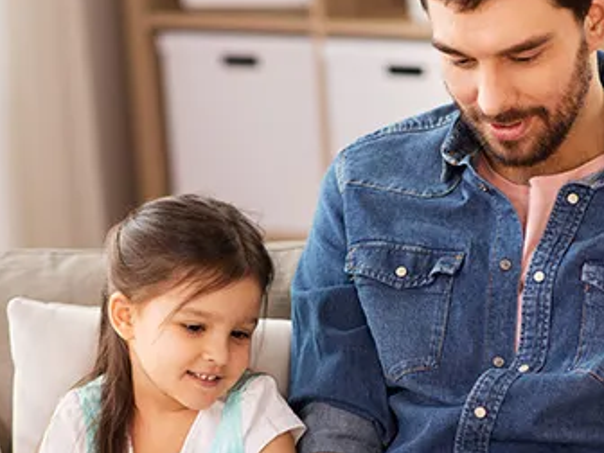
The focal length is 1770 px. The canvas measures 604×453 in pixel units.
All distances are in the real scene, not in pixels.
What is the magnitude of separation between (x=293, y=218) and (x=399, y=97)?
15.2 inches

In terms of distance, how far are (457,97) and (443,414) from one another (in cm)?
34

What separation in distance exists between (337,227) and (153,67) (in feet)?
6.08

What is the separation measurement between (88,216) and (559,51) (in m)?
1.98

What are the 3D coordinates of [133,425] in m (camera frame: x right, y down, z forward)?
(-0.19, 0.22, 2.02)

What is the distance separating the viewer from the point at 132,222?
1.99 m

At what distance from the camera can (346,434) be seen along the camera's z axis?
1.94 m

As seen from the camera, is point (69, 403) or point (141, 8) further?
point (141, 8)

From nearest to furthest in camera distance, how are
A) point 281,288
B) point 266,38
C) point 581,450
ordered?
point 581,450 → point 281,288 → point 266,38

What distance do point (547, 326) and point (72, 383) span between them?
58 cm

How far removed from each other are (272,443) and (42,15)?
1826 mm

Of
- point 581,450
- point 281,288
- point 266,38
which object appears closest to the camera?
point 581,450

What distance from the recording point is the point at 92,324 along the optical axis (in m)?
2.12

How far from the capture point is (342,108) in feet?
11.8

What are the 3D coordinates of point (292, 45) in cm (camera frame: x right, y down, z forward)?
(-2, -37, 363)

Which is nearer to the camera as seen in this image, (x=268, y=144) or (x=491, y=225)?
(x=491, y=225)

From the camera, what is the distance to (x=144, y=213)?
6.51 feet

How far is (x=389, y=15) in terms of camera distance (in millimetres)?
3646

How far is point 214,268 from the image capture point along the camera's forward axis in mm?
1927

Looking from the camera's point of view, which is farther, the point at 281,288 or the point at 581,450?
the point at 281,288

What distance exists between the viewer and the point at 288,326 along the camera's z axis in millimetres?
2097

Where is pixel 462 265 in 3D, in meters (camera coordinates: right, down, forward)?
(0.18, 0.04, 1.93)

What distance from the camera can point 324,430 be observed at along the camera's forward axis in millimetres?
1945
